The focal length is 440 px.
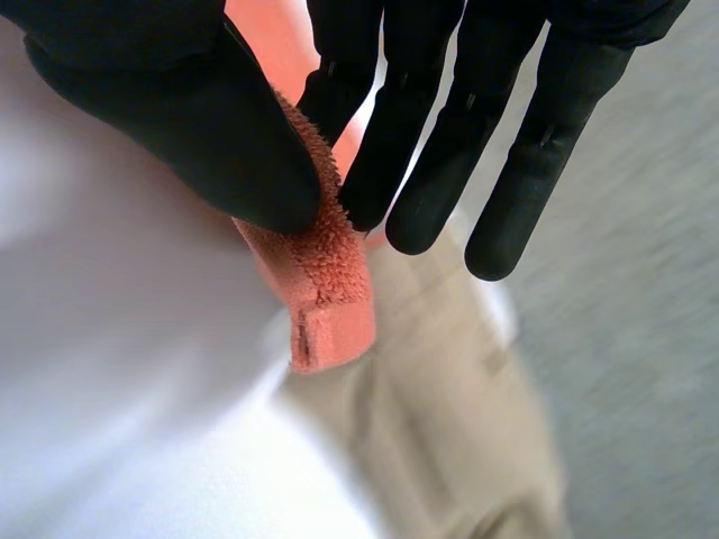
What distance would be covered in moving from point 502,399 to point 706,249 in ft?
1.40

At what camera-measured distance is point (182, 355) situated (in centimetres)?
21.3

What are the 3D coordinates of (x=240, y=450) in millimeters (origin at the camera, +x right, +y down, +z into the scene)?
(-56, 91, 217)

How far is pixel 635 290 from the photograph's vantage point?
58.9cm

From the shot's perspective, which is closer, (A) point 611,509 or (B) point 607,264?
(B) point 607,264

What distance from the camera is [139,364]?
196mm

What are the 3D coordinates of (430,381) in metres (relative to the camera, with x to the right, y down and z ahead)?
(0.041, 0.063, 0.240)

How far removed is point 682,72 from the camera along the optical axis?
18.94 inches

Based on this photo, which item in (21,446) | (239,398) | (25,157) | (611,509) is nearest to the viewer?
(21,446)

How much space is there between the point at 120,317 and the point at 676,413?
742mm

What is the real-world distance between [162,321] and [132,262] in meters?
0.03

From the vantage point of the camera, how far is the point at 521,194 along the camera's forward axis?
12.2cm

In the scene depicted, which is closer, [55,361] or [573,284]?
[55,361]

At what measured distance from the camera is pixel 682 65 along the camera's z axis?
0.48 m

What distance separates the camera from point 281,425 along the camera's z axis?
24.2 cm

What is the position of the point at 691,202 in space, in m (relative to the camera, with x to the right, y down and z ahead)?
(0.403, -0.076, 0.525)

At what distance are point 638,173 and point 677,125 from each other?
63 millimetres

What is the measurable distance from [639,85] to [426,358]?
1.517 ft

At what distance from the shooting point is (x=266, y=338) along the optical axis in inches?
10.15

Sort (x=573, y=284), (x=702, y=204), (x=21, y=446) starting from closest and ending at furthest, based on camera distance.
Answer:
(x=21, y=446), (x=702, y=204), (x=573, y=284)

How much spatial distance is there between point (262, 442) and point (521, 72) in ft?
1.71

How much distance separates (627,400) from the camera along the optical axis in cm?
65.4

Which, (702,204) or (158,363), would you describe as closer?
(158,363)
